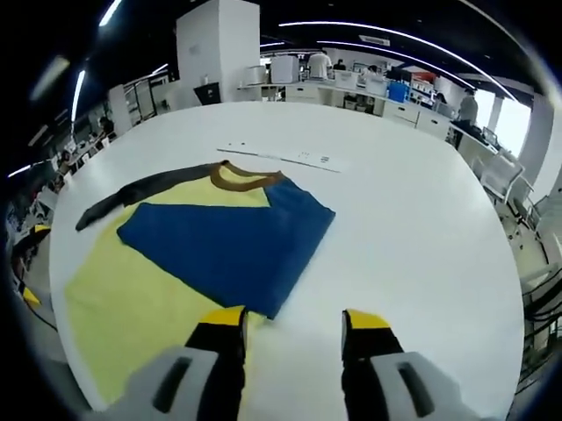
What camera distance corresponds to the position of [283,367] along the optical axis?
0.390 ft

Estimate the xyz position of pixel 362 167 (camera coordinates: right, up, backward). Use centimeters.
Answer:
(13.9, 11.1, -33.1)

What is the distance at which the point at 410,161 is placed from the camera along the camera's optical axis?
367 millimetres

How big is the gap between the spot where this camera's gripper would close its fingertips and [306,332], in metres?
0.042

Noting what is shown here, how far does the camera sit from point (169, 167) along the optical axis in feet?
1.179

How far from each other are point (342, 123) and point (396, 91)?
1.779 meters

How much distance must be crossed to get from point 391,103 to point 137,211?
2209 mm

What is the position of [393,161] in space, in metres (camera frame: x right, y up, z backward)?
(0.233, 0.141, -0.357)

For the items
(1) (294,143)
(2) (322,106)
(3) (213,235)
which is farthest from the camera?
(2) (322,106)

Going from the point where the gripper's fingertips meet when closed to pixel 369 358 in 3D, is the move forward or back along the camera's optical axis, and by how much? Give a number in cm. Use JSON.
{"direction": "back", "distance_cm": 7.2}

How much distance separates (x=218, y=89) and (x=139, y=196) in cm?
259.2

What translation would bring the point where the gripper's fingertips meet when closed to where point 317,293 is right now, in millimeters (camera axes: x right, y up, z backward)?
(14, -11, -40)

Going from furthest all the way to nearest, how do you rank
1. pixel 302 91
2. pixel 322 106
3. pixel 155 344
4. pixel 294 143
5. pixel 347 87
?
pixel 302 91 > pixel 347 87 > pixel 322 106 > pixel 294 143 > pixel 155 344

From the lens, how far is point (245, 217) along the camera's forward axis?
0.761 ft

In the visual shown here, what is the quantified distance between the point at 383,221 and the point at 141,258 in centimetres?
33.4

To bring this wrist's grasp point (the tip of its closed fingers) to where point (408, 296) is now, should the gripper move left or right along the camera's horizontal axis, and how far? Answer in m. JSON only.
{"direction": "right", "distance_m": 0.113}

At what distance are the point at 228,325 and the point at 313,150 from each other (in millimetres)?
374

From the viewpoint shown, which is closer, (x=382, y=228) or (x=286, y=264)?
(x=286, y=264)

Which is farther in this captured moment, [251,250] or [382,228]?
[382,228]

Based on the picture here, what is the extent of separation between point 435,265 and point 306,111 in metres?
0.695

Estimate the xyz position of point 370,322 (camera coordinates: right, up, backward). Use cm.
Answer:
(4.5, -5.6, -8.8)

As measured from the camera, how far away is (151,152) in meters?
0.459

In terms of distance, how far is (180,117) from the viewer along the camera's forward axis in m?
0.799

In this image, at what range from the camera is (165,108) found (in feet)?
13.067

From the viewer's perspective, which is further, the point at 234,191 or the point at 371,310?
the point at 234,191

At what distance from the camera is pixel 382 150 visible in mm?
399

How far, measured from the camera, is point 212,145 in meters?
0.426
